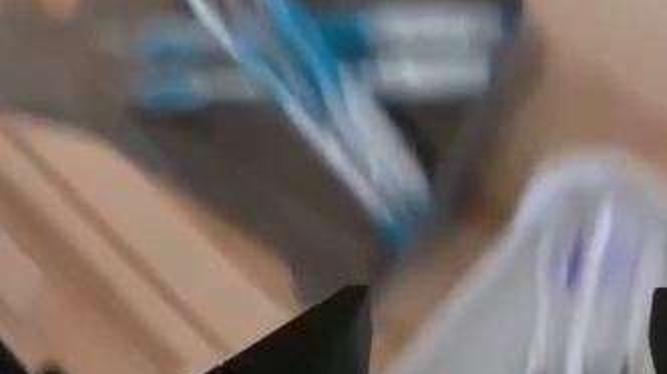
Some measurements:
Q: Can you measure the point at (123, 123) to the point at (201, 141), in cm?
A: About 5.1 centimeters.
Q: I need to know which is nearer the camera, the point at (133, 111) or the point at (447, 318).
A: The closer one is the point at (447, 318).
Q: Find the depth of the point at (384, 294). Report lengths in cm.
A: Maybe 29.5 centimeters.
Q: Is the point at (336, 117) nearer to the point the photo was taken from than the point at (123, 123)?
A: yes
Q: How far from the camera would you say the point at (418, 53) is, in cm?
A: The camera is 27.9 centimeters from the point at (418, 53).
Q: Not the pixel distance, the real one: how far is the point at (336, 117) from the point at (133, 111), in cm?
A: Close to 14.2 centimeters.
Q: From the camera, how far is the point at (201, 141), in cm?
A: Roughly 33.9 centimeters from the viewpoint.
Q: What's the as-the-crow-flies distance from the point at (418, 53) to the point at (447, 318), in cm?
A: About 11.6 centimeters.
